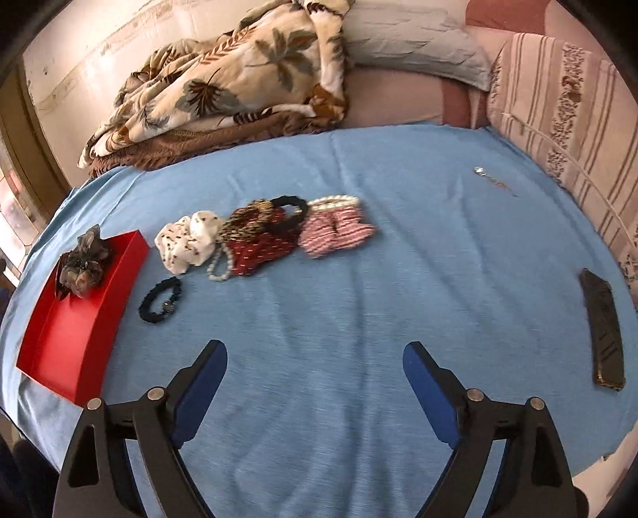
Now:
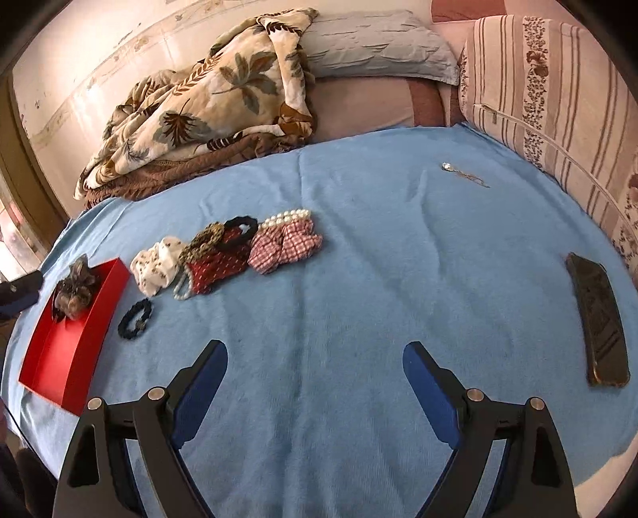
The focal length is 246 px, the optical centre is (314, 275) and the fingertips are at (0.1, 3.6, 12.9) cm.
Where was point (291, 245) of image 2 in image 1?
[346, 232]
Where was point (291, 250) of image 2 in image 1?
[346, 237]
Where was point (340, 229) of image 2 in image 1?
[391, 221]
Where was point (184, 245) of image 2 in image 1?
[222, 221]
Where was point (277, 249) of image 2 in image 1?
[333, 234]
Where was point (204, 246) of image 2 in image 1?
[253, 224]
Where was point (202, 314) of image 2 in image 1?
[246, 298]
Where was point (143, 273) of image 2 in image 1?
[173, 249]
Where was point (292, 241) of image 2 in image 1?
[348, 228]
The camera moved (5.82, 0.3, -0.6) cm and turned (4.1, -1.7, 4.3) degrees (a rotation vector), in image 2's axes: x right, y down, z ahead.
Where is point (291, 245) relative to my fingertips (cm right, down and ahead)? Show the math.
Match in image 1: (346, 232)
Lens distortion: small
Without the rotation = (346, 232) rotated by (-4.1, 1.7, -4.3) degrees = (350, 247)
Shift in x = 350 - 291 = 59 px
Pixels from centre = 350 - 314 = 36 px
Depth = (focal length * move right - pixels from centre * move ahead) / shift = (246 * 5.82 - 36 * (-0.6)) / 59 = (1431.72 - (-21.6)) / 59 = 1453.32 / 59 = 24.6 cm
Right of the camera = (x - centre x) * depth / focal length = (291 - 314) * 24.6 / 246 = -2.3 cm
Down from the camera = (y - centre y) * depth / focal length = (245 - 275) * 24.6 / 246 = -3.0 cm
Offset = (right, down, depth) - fingertips = (-2.3, -3.0, 24.6) - (0.1, 3.6, 12.9) = (-2.4, -6.6, 11.7) cm
Between the fingers? no
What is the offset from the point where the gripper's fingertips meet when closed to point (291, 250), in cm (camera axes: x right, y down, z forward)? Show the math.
Match in image 1: (346, 237)
Lens distortion: small
Without the rotation = (346, 237) rotated by (-4.1, 1.7, -4.3) degrees = (351, 252)
Shift in x = 351 - 291 = 60 px
Pixels from centre = 351 - 314 = 37 px
Depth = (focal length * move right - pixels from centre * move ahead) / shift = (246 * 5.82 - 37 * (-0.6)) / 60 = (1431.72 - (-22.2)) / 60 = 1453.92 / 60 = 24.2 cm
Right of the camera = (x - centre x) * depth / focal length = (291 - 314) * 24.2 / 246 = -2.3 cm
Down from the camera = (y - centre y) * depth / focal length = (250 - 275) * 24.2 / 246 = -2.5 cm
Offset = (right, down, depth) - fingertips = (-2.3, -2.5, 24.2) - (0.1, 3.6, 12.9) = (-2.4, -6.1, 11.3) cm
Between the fingers? no
